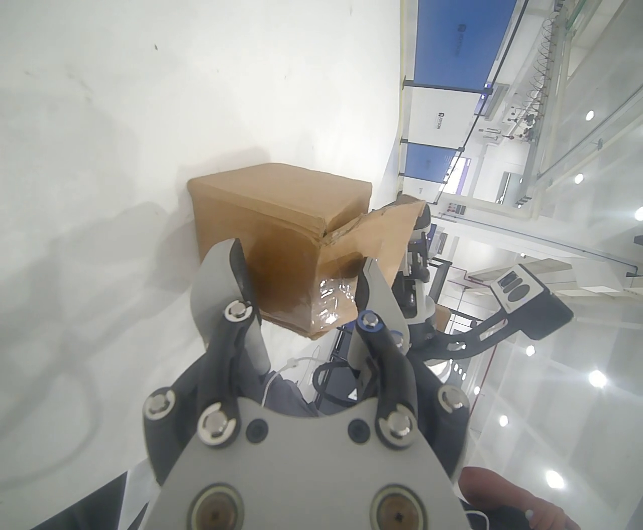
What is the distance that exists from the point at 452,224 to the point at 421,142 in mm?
2106

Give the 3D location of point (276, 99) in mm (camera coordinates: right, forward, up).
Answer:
(-26, 167, 118)

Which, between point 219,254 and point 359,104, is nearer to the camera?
point 219,254

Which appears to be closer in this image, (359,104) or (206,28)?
(206,28)

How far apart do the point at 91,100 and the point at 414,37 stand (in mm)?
3932

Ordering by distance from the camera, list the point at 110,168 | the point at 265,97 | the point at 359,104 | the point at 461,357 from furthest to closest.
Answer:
the point at 359,104 → the point at 461,357 → the point at 265,97 → the point at 110,168

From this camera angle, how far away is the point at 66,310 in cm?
9.1

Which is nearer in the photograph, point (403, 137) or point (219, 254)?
point (219, 254)

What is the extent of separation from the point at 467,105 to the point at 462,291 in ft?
15.366

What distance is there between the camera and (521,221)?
4.782m

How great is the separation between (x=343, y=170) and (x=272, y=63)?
0.696ft

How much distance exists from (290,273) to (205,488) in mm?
83

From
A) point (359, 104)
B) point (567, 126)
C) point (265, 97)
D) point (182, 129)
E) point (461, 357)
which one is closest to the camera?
point (182, 129)

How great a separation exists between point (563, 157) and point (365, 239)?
6.916 meters

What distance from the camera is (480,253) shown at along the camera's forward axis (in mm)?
6142

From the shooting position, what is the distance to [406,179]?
5759 millimetres

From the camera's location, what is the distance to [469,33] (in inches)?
91.23

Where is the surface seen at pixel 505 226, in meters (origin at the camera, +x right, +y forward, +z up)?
(4.113, 4.952, 0.829)

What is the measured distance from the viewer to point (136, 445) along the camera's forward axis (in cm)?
14.4

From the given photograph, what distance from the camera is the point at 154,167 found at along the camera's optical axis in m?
0.107

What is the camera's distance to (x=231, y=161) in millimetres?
149

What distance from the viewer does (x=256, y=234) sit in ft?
0.386

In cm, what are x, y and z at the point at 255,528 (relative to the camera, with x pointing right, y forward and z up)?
(-1.1, 4.3, -5.1)
